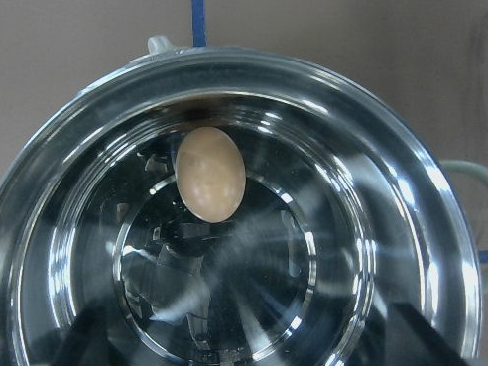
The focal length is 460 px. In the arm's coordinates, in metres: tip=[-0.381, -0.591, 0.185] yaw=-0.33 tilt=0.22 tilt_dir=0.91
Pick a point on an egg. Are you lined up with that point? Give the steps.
Egg: at (209, 163)
Spot straight below the gripper: (211, 257)
Offset right in the picture ≈ -0.003 m
Offset up in the picture ≈ 0.060 m
Picture right, in the arm's axes = (cos(yaw), sin(yaw)) = (cos(-0.33), sin(-0.33)) = (0.946, -0.324)
Picture up, in the arm's axes = (-sin(yaw), cos(yaw)) = (0.324, 0.946)
Move = offset right · picture right + offset up · picture up = -0.003 · (0.946, -0.324) + 0.060 · (0.324, 0.946) = (0.017, 0.058) m
Goal = tip + move = (-0.381, -0.591) + (0.017, 0.058) = (-0.364, -0.533) m
Distance to move = √(0.017² + 0.058²) = 0.060 m
Lined up (within 0.02 m)? 0.060 ≥ 0.02, so no
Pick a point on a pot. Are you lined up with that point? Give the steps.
Pot: at (348, 227)
Spot straight below the gripper: (211, 257)
Offset right in the picture ≈ 0.083 m
Offset up in the picture ≈ 0.020 m
Picture right, in the arm's axes = (cos(yaw), sin(yaw)) = (cos(-0.33), sin(-0.33)) = (0.946, -0.324)
Picture up, in the arm's axes = (-sin(yaw), cos(yaw)) = (0.324, 0.946)
Move = offset right · picture right + offset up · picture up = 0.083 · (0.946, -0.324) + 0.020 · (0.324, 0.946) = (0.085, -0.008) m
Goal = tip + move = (-0.381, -0.591) + (0.085, -0.008) = (-0.296, -0.599) m
Distance to move = √(0.085² + (-0.008)²) = 0.085 m
Lined up (within 0.02 m)? 0.085 ≥ 0.02, so no
